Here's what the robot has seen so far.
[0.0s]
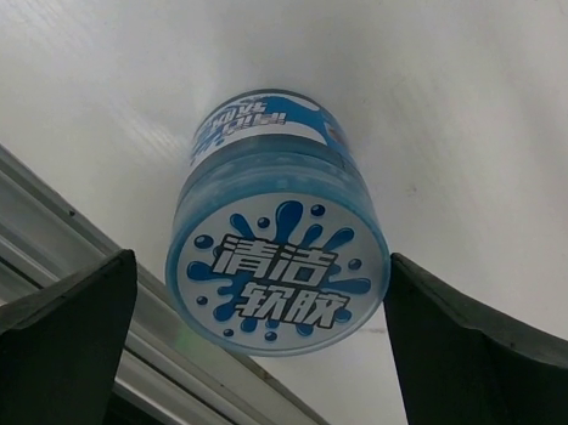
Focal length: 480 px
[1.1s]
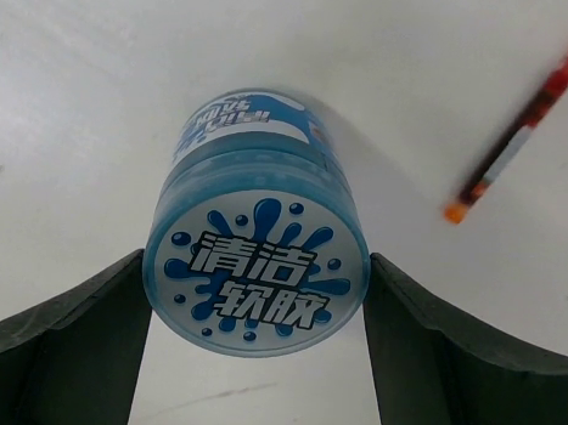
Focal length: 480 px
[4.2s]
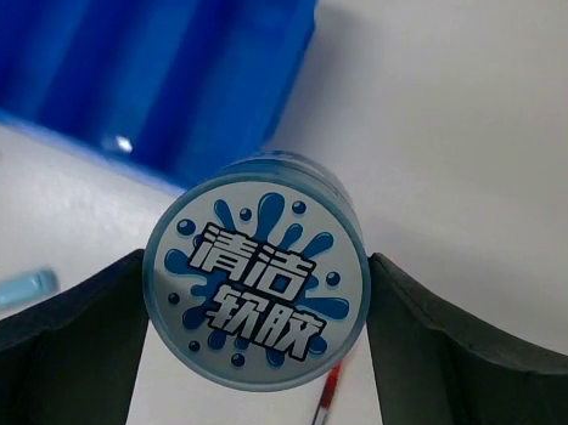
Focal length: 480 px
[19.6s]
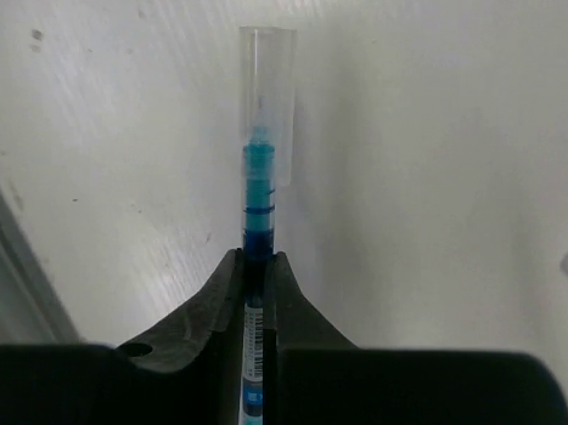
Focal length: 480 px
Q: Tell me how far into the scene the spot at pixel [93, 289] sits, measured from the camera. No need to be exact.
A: 0.21 m
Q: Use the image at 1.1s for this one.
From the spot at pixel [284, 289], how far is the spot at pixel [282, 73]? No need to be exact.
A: 0.12 m
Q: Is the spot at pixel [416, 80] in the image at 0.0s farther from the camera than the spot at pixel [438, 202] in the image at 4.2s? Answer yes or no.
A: no
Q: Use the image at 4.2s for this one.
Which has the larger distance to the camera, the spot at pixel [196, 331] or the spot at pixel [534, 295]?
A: the spot at pixel [534, 295]
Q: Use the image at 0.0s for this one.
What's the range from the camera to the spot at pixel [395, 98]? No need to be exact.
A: 0.18 m
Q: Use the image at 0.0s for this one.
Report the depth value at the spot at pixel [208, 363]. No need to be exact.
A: 0.27 m
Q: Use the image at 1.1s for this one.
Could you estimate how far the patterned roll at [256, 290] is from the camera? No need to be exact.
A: 0.13 m
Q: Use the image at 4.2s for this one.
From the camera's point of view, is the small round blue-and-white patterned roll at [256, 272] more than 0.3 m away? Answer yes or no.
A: no
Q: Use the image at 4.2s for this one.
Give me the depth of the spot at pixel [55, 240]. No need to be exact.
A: 0.41 m
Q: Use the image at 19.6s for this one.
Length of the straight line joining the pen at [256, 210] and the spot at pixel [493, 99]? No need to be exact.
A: 0.11 m
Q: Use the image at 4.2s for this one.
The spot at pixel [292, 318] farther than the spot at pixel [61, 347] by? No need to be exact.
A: 0.05 m
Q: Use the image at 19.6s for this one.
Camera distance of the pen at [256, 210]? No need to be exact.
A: 0.13 m
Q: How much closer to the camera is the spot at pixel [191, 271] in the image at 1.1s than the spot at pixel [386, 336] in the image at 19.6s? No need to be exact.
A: 0.09 m
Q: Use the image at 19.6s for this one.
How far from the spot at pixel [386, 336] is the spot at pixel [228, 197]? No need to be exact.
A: 0.10 m
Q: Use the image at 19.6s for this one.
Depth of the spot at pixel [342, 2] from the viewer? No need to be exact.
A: 0.17 m
